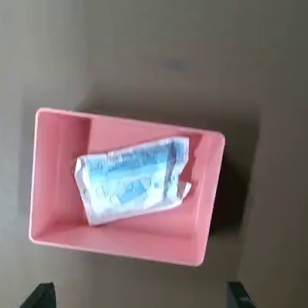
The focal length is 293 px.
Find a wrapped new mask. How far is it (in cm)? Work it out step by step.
Position in the image: (131, 180)
Edges: (79, 192), (182, 171)
Span in pixels = sqrt((182 - 79)**2 + (192 - 171)**2) = 105 px
Actual span ~ 21.3 cm
Depth = focal length * actual span / span in pixels = 293 * 21.3 / 105 = 59.4 cm
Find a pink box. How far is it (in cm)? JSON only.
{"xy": [117, 244], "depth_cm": 55.9}
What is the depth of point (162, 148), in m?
0.569
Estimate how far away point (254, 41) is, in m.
0.553
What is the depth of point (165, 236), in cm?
62.1
